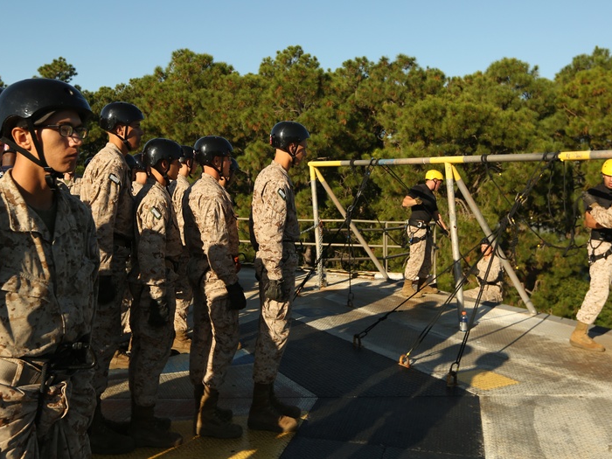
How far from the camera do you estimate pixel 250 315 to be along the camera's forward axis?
775cm

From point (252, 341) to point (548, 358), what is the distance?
3116 millimetres

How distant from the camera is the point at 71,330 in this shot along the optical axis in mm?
2128

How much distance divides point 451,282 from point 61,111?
1468cm

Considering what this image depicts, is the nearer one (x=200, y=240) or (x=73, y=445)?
(x=73, y=445)

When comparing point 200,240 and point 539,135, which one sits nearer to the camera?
point 200,240

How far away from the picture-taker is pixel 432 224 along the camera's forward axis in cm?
950

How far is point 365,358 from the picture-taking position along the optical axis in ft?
19.3

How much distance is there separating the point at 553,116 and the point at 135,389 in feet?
61.3

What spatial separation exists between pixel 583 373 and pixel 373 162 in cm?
376

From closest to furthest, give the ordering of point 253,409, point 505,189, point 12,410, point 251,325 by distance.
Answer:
point 12,410 → point 253,409 → point 251,325 → point 505,189

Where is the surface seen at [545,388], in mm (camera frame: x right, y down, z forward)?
(2071, 1373, 5038)

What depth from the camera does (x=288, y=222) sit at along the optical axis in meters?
4.48

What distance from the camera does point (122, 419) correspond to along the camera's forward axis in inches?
171

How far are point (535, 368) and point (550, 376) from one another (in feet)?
0.78

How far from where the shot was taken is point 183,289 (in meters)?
5.85

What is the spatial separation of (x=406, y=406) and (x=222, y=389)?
1588 mm

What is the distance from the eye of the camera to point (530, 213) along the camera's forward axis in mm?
16135

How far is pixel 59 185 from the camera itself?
2278 mm

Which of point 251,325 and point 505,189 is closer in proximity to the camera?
point 251,325

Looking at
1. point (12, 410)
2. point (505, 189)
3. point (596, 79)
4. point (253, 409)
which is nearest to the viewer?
point (12, 410)

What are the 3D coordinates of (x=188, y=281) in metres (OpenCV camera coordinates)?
(-0.92, 0.40, 4.56)

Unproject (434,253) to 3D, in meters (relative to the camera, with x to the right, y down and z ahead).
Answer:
(2.12, 0.40, 9.58)
